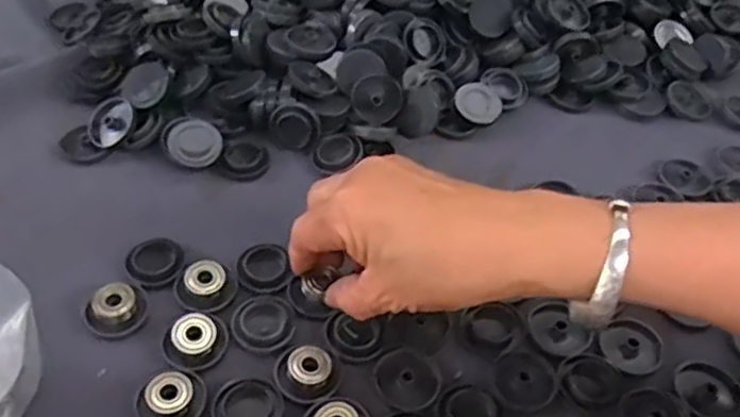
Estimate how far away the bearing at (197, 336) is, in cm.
37.7
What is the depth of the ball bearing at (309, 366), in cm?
36.9
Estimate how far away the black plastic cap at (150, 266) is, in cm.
41.4
